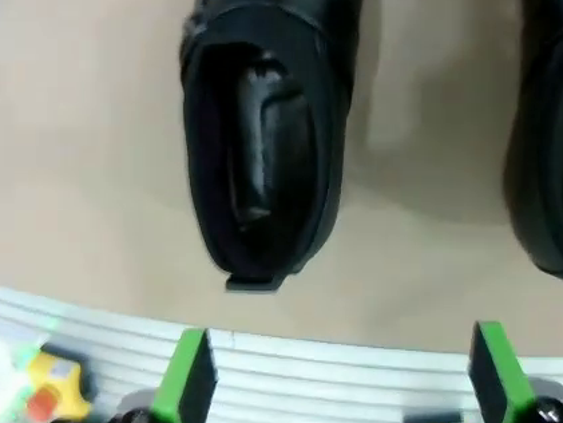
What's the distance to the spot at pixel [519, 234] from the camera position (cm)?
Approximately 22.2 centimetres.
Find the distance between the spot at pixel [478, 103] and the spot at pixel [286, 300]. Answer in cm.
Approximately 17.9 centimetres.
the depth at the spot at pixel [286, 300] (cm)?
Approximately 33.0 centimetres.
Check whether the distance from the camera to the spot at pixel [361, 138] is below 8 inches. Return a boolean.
False
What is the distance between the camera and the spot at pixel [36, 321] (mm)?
Approximately 605 millimetres.
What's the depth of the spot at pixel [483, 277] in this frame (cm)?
Approximately 29.3 centimetres.
